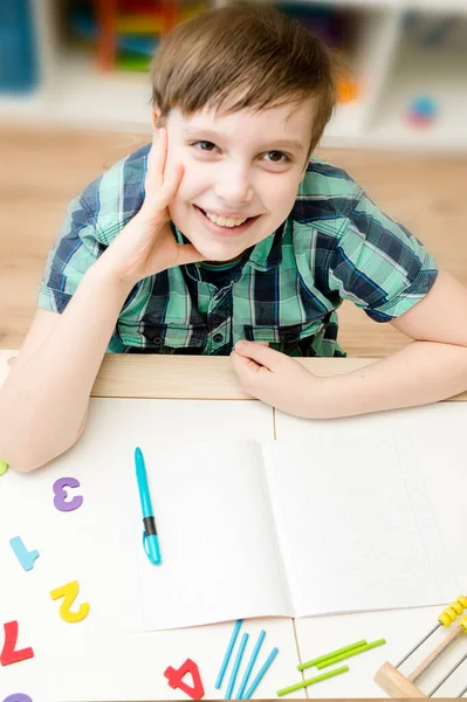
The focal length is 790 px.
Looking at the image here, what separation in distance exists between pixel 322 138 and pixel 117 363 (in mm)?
333

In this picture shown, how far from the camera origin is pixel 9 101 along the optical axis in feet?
7.75

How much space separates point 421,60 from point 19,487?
7.35 ft

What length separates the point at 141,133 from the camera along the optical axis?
2283mm

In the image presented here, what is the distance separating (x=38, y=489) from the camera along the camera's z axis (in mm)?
751

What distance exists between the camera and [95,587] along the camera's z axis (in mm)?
678

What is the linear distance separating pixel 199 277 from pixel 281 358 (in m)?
0.14

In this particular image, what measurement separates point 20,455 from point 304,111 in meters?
0.42

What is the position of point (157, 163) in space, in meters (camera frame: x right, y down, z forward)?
(-0.07, -0.18, 0.77)

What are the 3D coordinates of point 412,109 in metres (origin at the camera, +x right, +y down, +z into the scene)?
(0.55, -0.74, 2.41)

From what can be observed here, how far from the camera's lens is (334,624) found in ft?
2.25

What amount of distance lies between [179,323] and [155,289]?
60mm

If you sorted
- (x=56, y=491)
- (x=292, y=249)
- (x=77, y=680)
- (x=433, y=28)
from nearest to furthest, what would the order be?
(x=77, y=680) → (x=56, y=491) → (x=292, y=249) → (x=433, y=28)

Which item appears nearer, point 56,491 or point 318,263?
point 56,491

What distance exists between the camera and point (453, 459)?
83 cm

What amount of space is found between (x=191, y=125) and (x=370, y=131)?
1.78m

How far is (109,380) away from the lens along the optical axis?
866mm

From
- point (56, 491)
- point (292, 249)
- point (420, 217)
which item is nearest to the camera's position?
point (56, 491)

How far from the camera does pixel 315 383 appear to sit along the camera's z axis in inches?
33.7

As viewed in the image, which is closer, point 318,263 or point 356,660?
point 356,660

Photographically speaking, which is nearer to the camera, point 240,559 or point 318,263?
point 240,559

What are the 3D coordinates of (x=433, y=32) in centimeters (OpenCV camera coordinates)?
(63, -101, 249)

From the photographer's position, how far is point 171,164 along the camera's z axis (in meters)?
0.77
